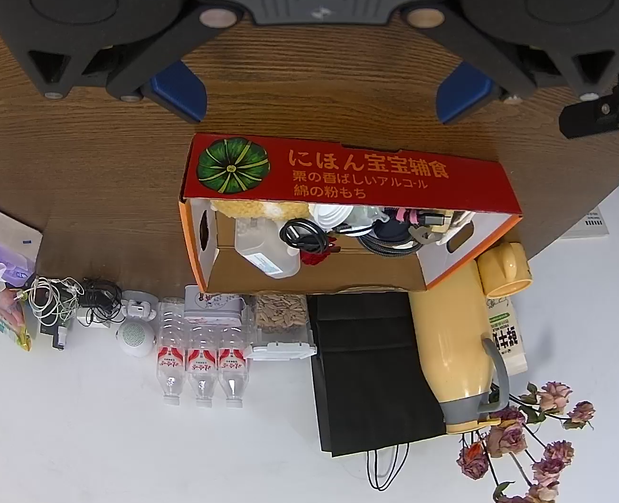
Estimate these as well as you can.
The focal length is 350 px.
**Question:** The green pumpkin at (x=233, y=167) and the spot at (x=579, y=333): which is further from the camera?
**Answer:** The spot at (x=579, y=333).

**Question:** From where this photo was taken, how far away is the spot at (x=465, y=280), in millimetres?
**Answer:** 574 mm.

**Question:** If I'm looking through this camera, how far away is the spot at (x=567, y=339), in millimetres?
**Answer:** 835 mm.

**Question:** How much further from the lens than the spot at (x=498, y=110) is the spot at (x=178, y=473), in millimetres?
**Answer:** 310 mm.

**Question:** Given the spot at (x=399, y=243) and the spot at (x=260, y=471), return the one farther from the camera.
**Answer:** The spot at (x=260, y=471).

